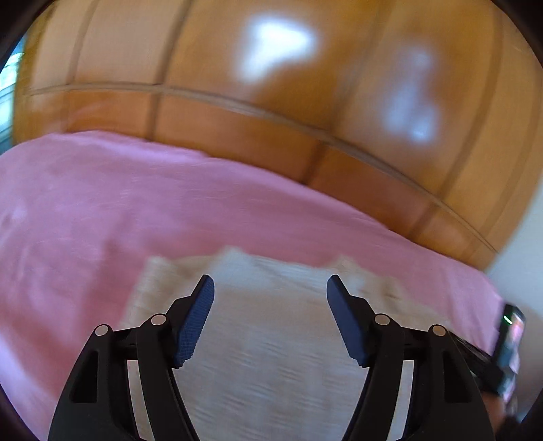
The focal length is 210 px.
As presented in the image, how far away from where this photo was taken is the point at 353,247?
13.67 inches

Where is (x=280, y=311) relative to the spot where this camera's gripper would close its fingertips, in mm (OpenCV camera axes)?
(8, 47, 65)

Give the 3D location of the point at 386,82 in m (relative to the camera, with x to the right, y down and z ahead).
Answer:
(0.244, -0.311, 0.327)

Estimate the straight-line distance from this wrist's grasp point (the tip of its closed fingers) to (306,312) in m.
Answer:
0.095

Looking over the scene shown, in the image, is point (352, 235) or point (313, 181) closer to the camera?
point (352, 235)

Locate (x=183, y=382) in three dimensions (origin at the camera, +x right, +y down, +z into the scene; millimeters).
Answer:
(-68, 118, 118)

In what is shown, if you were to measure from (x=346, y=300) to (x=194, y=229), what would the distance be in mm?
212

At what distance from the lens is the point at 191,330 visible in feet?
0.254

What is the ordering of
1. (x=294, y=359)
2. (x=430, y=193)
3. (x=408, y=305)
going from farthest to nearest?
(x=430, y=193), (x=408, y=305), (x=294, y=359)

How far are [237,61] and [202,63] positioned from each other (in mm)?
79

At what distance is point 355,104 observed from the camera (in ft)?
1.207

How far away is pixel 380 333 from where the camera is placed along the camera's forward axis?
66 mm

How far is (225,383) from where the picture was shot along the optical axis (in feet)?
0.427

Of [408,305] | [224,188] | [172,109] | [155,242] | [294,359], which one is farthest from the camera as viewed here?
[172,109]

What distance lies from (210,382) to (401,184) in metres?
0.555

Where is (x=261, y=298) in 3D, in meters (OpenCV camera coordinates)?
(-0.011, 0.070, 0.204)

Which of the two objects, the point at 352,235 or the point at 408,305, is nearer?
the point at 408,305

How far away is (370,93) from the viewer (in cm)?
34.8

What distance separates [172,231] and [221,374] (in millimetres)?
173

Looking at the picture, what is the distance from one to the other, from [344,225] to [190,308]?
36.4cm

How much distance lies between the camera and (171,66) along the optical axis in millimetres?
329

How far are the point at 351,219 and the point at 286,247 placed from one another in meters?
0.212

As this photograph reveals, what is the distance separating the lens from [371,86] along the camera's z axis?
13.33 inches

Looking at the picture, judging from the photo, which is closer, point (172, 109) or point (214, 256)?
point (214, 256)

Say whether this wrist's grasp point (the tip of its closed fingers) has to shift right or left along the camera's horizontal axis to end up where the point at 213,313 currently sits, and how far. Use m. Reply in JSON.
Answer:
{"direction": "left", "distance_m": 0.054}

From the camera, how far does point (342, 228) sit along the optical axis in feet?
1.279

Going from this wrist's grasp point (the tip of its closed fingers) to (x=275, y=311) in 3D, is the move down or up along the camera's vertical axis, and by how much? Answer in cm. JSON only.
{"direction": "down", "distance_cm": 4.6}
